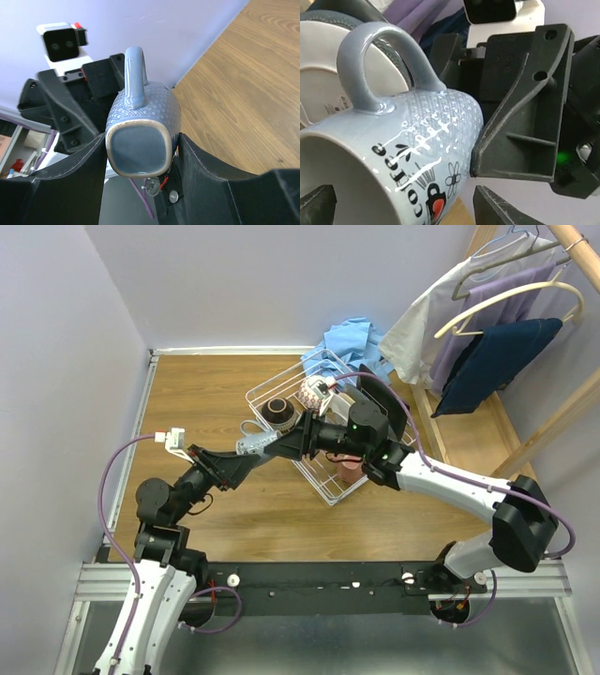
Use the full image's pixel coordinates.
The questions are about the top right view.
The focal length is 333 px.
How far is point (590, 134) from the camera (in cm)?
30.3
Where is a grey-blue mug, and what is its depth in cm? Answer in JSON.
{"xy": [398, 171], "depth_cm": 11.4}
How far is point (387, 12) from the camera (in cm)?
63.4
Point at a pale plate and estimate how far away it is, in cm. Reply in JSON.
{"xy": [304, 69], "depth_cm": 40.1}
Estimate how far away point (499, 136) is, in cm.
17.1
